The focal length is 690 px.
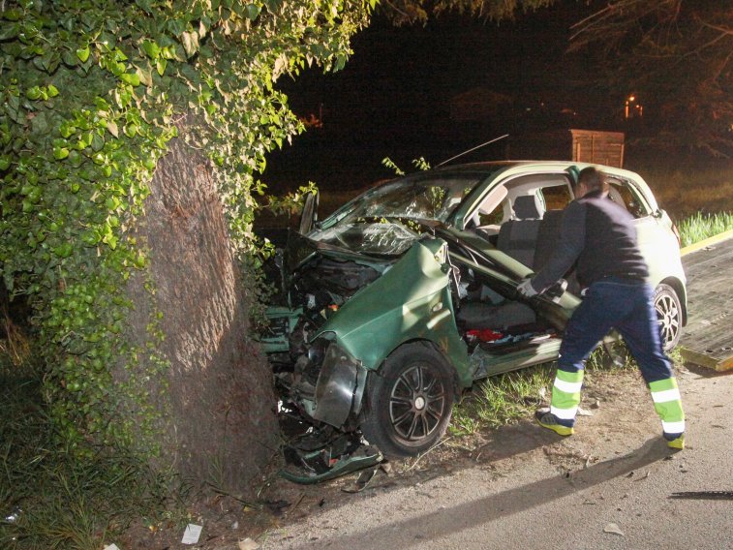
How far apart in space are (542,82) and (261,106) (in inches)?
1015

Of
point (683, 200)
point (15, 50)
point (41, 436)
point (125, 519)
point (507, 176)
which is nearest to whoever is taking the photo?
point (15, 50)

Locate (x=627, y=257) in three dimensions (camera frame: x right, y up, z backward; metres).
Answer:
(1.74, 0.12, -4.56)

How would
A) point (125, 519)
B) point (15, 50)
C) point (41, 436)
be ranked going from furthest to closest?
point (41, 436) → point (125, 519) → point (15, 50)

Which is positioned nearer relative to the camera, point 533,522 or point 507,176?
point 533,522

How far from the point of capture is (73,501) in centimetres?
370

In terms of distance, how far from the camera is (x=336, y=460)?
4.28m

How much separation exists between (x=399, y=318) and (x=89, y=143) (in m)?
2.04

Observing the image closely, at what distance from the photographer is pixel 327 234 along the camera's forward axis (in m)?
5.69

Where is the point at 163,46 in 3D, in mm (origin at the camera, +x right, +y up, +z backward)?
(-973, 1092, -3303)

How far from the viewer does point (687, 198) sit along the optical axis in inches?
624

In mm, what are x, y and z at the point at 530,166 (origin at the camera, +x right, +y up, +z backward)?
(1340, 892, -5623)

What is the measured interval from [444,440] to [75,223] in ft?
9.04

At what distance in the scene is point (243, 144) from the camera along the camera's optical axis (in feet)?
14.3

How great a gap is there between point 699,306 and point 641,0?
10.6m

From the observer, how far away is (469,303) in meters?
5.75

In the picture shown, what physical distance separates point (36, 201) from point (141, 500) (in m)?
1.69

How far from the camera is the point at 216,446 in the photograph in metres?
4.05

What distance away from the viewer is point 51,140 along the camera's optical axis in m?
3.39

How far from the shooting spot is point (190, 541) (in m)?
3.68

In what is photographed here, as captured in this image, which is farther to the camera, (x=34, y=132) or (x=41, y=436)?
(x=41, y=436)

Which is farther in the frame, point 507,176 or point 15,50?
point 507,176

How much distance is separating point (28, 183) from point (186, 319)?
1.09 m
